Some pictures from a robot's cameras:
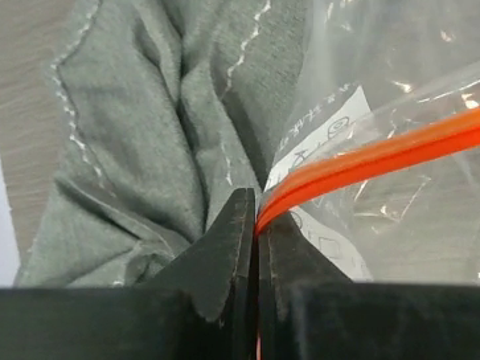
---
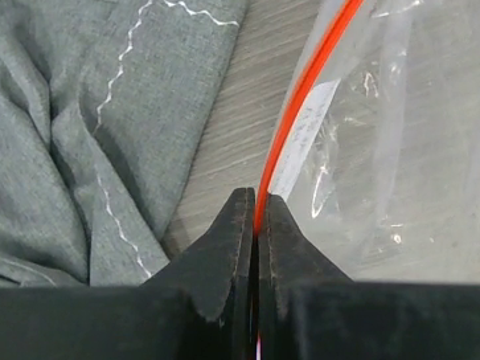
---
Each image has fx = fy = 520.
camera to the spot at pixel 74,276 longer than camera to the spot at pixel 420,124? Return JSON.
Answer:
{"result": true}
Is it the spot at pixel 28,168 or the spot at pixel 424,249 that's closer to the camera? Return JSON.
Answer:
{"result": "spot at pixel 424,249"}
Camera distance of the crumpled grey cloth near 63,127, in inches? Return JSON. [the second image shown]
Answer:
{"result_in": 15.6}
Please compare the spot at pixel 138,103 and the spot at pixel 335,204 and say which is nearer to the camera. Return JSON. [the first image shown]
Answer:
{"result": "spot at pixel 335,204"}
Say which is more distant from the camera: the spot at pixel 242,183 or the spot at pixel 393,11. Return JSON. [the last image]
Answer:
{"result": "spot at pixel 242,183"}
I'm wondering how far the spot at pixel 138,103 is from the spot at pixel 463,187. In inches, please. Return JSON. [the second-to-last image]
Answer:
{"result_in": 9.4}
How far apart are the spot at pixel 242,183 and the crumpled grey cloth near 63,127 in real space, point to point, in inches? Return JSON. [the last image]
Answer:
{"result_in": 5.6}
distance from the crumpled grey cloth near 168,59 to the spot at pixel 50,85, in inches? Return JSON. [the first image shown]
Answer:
{"result_in": 5.7}
